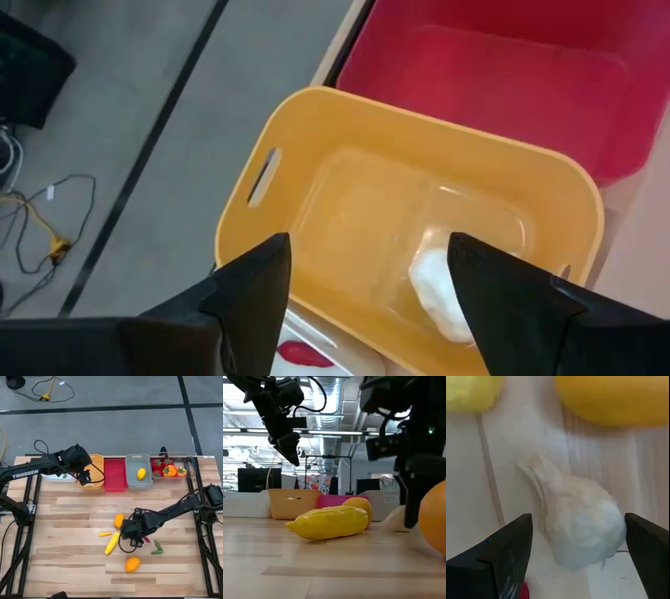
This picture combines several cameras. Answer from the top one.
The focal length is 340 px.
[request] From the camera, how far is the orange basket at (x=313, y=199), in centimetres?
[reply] The orange basket at (x=313, y=199) sits about 29.5 cm away.
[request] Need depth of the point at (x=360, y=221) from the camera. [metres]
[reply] 0.278 m or so.
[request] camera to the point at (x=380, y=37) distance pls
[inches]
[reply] It's 10.6 in away.
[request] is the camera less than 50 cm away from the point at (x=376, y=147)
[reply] yes
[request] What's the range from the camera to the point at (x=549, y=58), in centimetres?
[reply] Approximately 25.9 cm.
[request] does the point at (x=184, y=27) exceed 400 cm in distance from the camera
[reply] no
